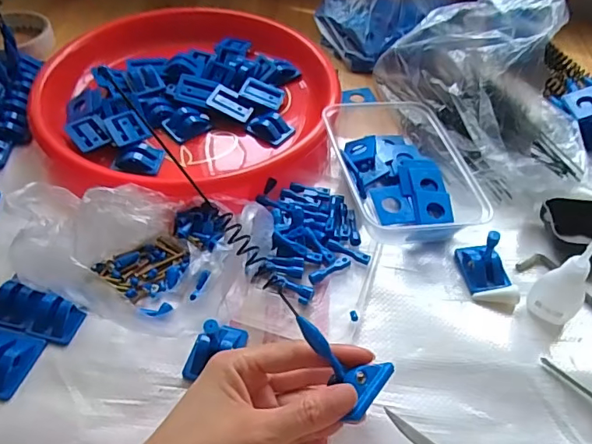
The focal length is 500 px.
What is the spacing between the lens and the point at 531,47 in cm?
43.3

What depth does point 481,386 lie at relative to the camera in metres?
0.343

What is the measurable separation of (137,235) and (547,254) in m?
0.347

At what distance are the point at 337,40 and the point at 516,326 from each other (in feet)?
1.314

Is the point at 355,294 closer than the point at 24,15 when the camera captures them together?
Yes

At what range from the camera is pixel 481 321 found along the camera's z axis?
1.250 feet

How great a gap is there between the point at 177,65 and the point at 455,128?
30.4 centimetres

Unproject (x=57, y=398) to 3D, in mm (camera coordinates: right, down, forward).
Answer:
(-158, 117, 336)

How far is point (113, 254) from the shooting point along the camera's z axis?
0.405 meters

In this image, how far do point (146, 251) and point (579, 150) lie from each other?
1.339 ft

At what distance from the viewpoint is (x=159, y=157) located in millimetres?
484

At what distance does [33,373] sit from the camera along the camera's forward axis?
34.8 centimetres

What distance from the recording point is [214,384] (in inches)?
11.17

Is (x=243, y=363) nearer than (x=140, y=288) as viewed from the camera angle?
Yes

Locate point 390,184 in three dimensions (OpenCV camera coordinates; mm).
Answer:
(89, -36, 466)

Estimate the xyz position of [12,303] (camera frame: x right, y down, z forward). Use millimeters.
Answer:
(-207, 59, 373)

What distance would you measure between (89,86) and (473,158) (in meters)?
0.406

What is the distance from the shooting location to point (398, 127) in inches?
20.99

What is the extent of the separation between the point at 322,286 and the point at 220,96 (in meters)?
0.244

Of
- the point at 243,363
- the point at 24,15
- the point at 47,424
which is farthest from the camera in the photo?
the point at 24,15

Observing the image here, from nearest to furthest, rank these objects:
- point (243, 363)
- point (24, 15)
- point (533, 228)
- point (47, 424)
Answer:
point (243, 363) → point (47, 424) → point (533, 228) → point (24, 15)

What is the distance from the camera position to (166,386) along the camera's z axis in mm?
343

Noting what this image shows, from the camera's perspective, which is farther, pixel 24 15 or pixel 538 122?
pixel 24 15
